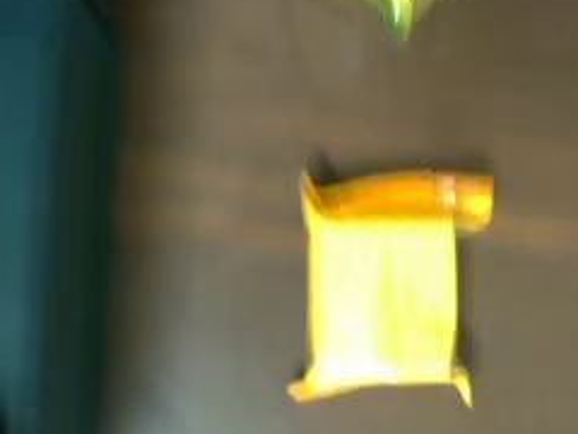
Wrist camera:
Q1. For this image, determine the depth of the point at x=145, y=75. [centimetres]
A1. Somewhere near 28.7 cm.

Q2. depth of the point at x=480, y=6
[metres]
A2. Depth: 0.294 m.

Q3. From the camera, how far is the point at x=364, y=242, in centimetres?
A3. 26.3 cm, roughly.

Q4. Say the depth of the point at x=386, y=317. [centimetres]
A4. Around 26.4 cm.

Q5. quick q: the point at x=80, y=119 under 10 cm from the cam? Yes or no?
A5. No.

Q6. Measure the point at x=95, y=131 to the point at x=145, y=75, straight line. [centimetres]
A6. It's about 4.3 cm.

